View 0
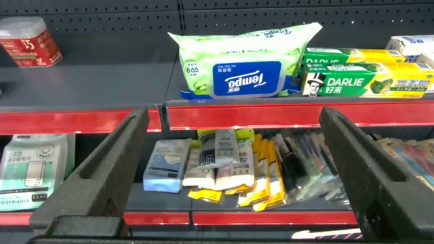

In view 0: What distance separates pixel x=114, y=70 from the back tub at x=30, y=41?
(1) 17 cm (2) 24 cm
(1) 17 cm
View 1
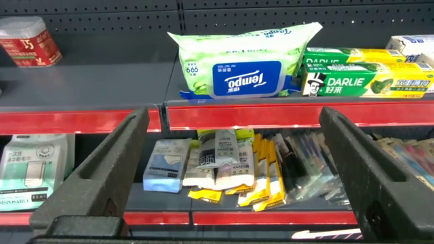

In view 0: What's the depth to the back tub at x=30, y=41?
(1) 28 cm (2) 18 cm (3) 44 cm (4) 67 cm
(3) 44 cm
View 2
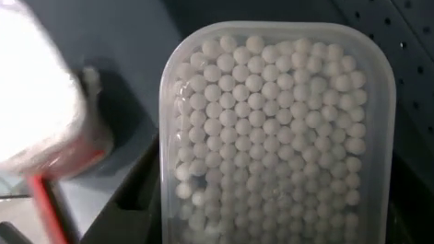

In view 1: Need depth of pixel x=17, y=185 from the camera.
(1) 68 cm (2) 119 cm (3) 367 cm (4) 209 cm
(1) 68 cm
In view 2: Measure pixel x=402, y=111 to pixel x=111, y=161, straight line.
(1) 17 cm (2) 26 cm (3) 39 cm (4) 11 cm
(2) 26 cm
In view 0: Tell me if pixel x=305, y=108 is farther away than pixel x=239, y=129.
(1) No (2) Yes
(1) No
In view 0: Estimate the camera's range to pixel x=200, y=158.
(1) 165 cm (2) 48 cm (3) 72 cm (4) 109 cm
(3) 72 cm
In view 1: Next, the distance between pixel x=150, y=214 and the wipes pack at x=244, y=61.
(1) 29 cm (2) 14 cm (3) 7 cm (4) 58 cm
(4) 58 cm
